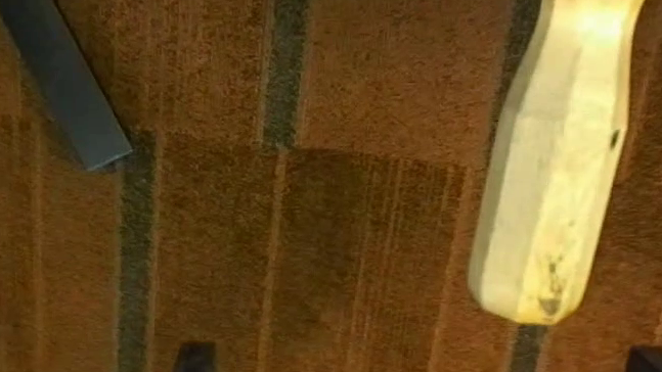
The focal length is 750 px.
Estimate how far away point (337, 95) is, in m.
1.053
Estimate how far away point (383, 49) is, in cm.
103.3
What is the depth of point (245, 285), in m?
1.154
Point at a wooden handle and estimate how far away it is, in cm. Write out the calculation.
Position in the image: (557, 151)
Edge pixels: (506, 98), (627, 129)
Span in pixels = sqrt((627 - 506)^2 + (129 - 98)^2) = 125 px
True span: about 3.6 cm
Distance from the camera = focal length * true span / span in pixels = 750 * 3.6 / 125 = 21.6 cm
